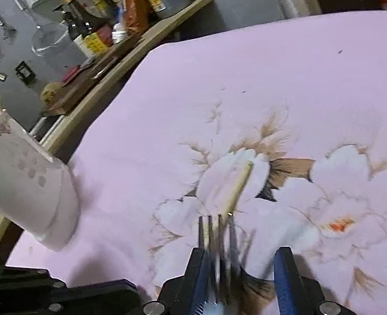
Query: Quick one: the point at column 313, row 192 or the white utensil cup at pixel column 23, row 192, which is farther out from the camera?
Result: The white utensil cup at pixel column 23, row 192
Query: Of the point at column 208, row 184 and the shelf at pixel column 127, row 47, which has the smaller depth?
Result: The point at column 208, row 184
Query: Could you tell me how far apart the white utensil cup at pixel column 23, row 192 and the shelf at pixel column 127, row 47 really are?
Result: About 0.479 meters
